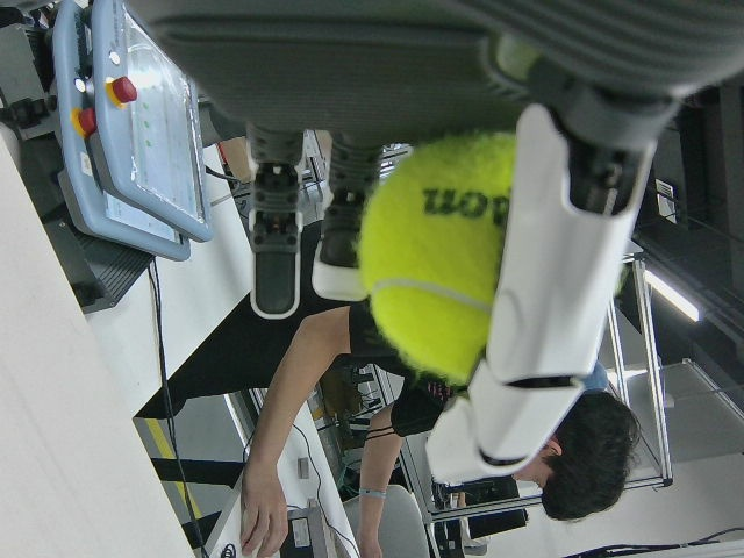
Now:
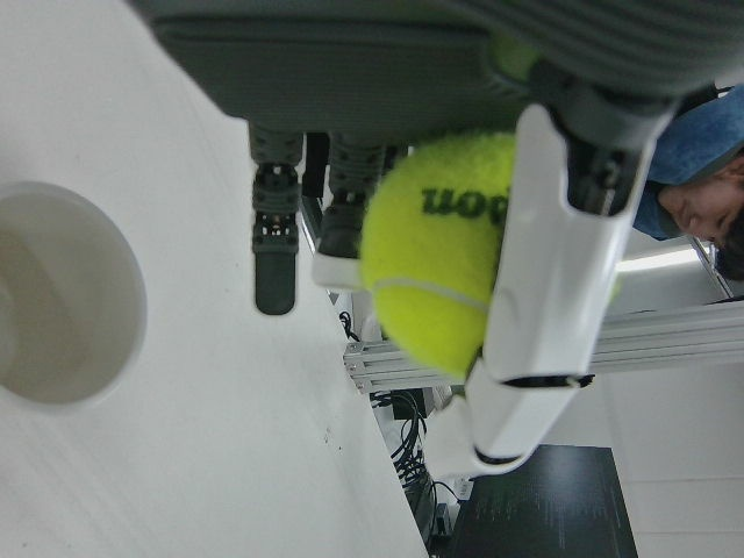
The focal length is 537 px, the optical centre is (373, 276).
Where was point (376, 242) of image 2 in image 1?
moved
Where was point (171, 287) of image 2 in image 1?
out of view
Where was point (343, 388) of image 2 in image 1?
out of view
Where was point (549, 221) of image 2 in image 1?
moved
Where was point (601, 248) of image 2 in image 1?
on the gripper
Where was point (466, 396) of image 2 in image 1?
on the gripper
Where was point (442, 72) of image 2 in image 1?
on the gripper
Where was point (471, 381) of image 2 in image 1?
on the gripper
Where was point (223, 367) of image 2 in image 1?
out of view
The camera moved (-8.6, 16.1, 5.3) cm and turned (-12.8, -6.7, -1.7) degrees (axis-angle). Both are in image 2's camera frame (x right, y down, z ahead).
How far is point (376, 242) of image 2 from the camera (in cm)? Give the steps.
In image 1: it moved, so can't triangulate
Estimated depth ≈ 10.9 cm
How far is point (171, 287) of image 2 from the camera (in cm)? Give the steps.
In image 1: out of view, so can't triangulate
Estimated depth ≈ 39.7 cm
